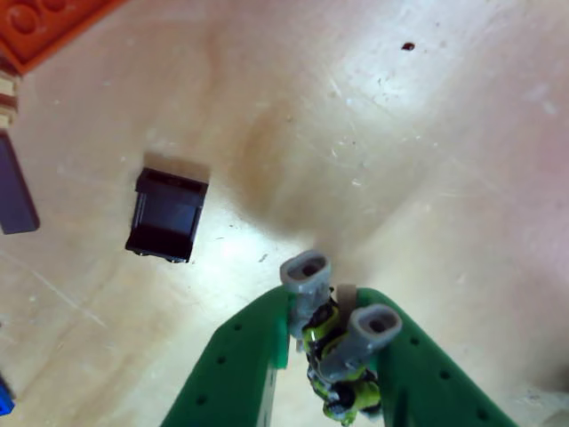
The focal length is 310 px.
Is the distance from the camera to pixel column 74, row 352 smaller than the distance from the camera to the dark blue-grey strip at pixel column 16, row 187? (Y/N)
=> N
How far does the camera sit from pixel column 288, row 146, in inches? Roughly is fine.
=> 4 in
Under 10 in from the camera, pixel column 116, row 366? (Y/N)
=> Y
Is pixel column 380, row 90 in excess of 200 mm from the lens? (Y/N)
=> N
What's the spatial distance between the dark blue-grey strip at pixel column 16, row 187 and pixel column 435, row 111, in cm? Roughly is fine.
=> 14 cm
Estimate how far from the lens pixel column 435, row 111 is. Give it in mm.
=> 102 mm
